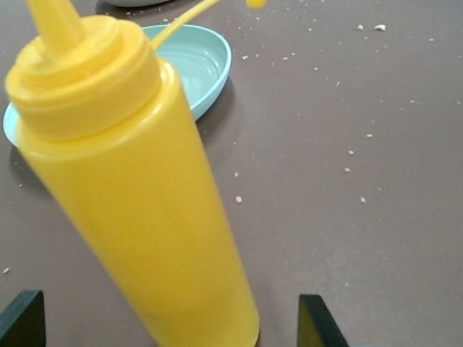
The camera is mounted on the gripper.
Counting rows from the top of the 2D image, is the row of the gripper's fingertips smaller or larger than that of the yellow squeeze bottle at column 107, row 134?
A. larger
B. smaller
A.
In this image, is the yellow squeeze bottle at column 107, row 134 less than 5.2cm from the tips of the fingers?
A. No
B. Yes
A.
